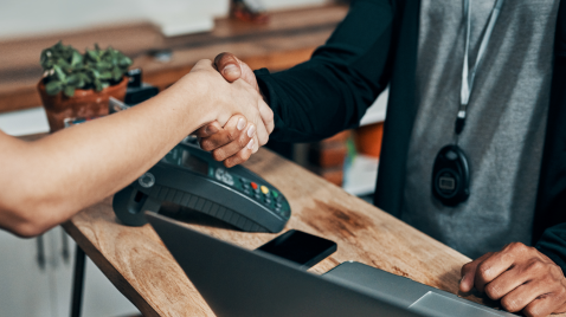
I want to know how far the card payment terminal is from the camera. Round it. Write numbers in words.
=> eighty-one centimetres
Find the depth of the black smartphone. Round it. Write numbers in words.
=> seventy-eight centimetres
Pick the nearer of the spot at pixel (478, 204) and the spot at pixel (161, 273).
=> the spot at pixel (161, 273)
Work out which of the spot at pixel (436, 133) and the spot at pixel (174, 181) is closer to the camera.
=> the spot at pixel (174, 181)
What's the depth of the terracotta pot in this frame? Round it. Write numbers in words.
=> ninety-eight centimetres
